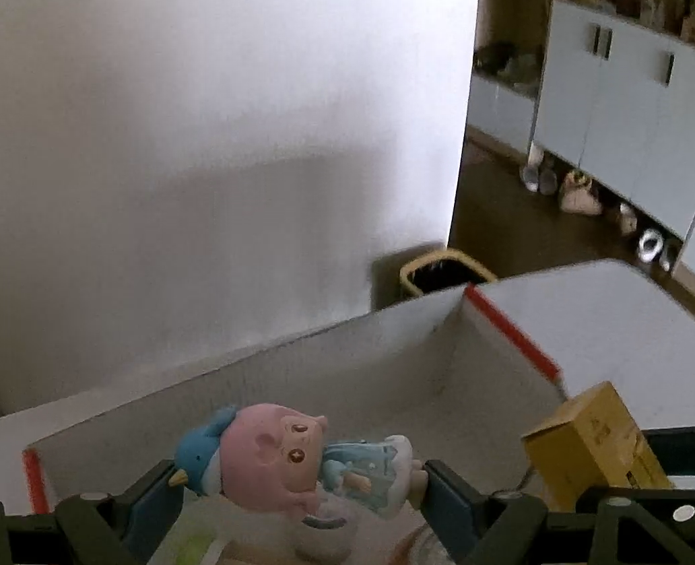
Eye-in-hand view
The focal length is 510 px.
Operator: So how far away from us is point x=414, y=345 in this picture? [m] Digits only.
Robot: 0.313
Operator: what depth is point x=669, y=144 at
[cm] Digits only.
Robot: 168.8
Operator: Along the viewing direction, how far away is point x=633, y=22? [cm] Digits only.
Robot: 163.6
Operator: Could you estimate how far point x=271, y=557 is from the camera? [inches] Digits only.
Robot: 8.9
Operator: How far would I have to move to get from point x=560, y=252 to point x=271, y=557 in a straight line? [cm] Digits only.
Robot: 199.2
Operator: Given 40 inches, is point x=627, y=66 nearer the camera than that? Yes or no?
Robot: No
